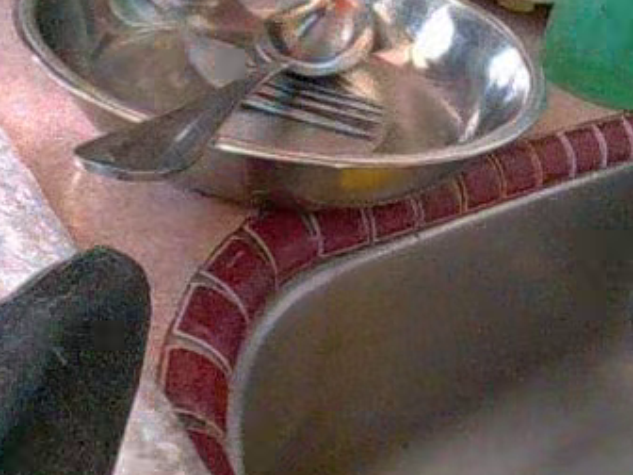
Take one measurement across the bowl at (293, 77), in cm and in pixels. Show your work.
Real span: about 14.4 cm
Opposite edges: (21, 36), (537, 115)
Span in pixels = sqrt((537 - 21)^2 + (115 - 36)^2) = 522 px
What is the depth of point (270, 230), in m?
0.206
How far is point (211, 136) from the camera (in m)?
0.174
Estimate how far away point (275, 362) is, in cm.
20.4
